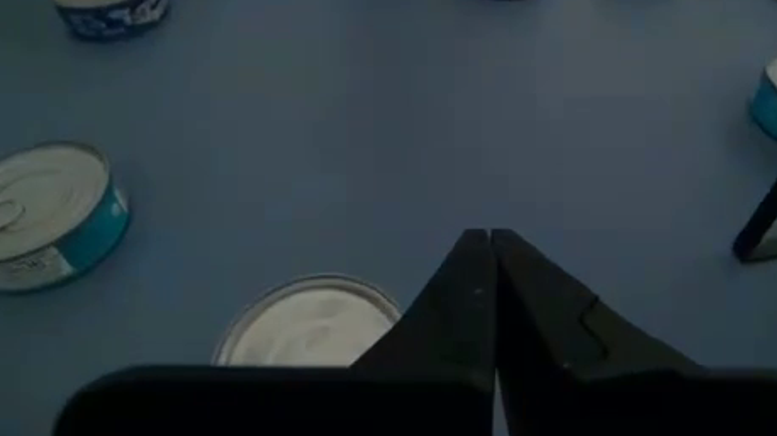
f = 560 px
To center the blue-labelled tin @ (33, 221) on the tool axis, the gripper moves 22 centimetres left and 7 centimetres down.
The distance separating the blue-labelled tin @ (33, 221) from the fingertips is 28 centimetres.
